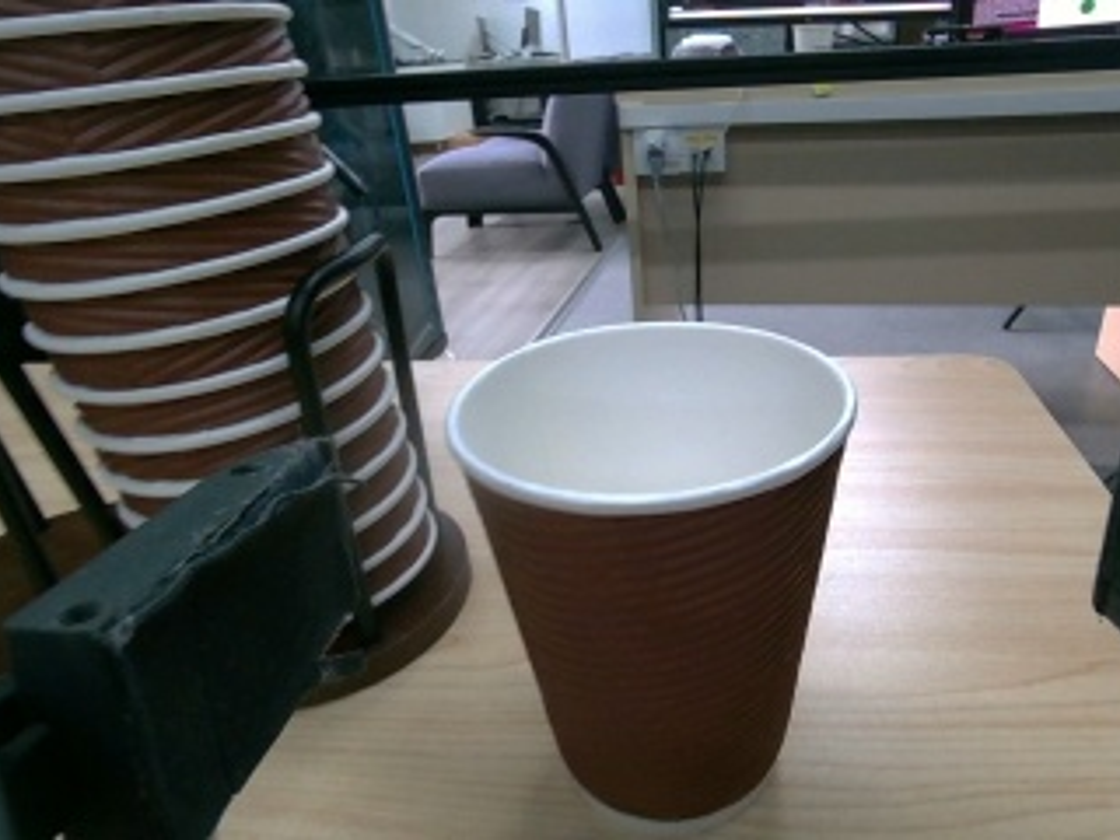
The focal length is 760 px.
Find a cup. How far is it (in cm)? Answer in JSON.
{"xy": [656, 579], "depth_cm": 14.0}
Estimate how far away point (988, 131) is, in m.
1.37
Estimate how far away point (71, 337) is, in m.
0.19
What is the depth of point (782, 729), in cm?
19.6
